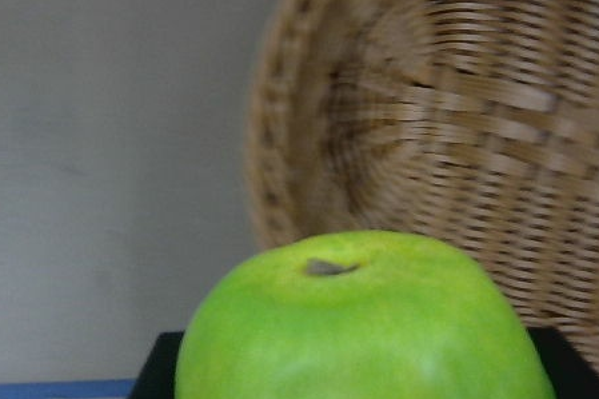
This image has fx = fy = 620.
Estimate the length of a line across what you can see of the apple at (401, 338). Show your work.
Real span: about 7.1 cm
Endpoints: (183, 338), (530, 338)
Span in pixels = 530 - 183 = 347 px
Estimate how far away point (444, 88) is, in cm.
30.0
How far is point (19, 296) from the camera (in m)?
0.31
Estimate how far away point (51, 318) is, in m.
0.31
